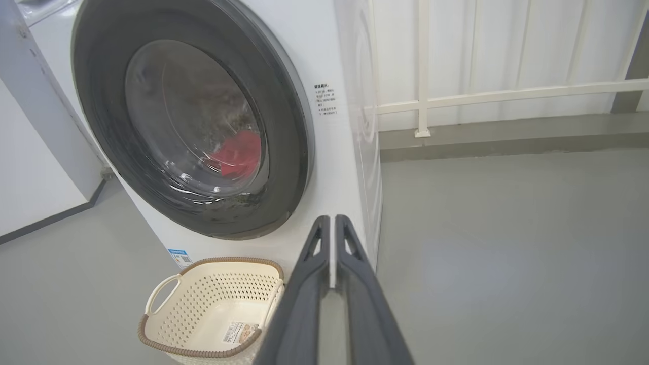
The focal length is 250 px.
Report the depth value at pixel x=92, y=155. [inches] roughly 55.7 inches
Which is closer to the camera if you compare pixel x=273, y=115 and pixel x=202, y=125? pixel x=273, y=115
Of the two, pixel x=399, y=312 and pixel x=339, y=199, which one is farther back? pixel x=399, y=312
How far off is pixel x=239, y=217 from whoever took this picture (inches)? roughly 18.5 inches
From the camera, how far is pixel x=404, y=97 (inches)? roughly 39.5 inches
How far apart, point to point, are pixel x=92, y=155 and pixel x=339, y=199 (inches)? roughly 69.3 inches
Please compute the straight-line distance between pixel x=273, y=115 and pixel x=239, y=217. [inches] roughly 9.0 inches
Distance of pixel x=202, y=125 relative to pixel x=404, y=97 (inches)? roughly 31.3 inches
